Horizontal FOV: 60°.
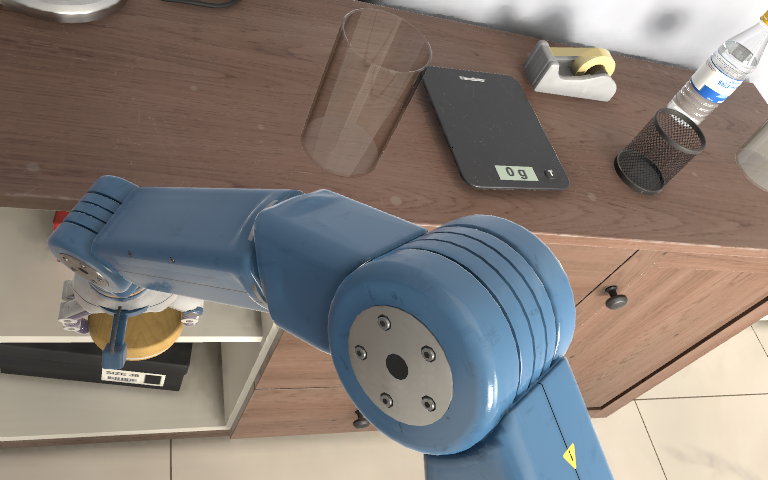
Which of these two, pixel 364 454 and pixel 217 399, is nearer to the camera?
pixel 217 399

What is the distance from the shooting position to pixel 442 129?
878 mm

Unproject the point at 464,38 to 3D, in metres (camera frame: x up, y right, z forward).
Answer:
(0.317, 0.126, 1.056)

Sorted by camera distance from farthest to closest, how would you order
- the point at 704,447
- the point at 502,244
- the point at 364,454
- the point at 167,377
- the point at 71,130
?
the point at 704,447 → the point at 364,454 → the point at 167,377 → the point at 71,130 → the point at 502,244

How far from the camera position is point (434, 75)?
3.077ft

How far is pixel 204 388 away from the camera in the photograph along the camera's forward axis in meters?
1.32

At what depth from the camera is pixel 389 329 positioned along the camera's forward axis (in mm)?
300

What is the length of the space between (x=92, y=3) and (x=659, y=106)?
2.922ft

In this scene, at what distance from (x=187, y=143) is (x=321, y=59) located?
252mm

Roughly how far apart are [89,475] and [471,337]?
3.911ft

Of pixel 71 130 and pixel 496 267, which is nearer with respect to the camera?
pixel 496 267

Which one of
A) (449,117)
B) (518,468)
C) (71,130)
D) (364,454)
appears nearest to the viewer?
(518,468)

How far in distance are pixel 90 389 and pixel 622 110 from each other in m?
1.06

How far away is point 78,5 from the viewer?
772 millimetres

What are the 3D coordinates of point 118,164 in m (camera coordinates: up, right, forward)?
(0.077, -0.270, 0.684)

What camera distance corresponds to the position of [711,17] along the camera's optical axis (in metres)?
1.19

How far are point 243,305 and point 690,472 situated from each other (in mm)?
1679

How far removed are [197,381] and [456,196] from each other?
74.7 cm

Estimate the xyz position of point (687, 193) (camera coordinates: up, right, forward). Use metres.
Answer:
(0.071, 0.462, 1.023)

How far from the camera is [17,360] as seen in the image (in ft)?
3.84

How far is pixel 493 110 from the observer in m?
0.94

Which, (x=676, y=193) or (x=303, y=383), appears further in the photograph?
(x=303, y=383)

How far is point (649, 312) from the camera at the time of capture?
1177 millimetres
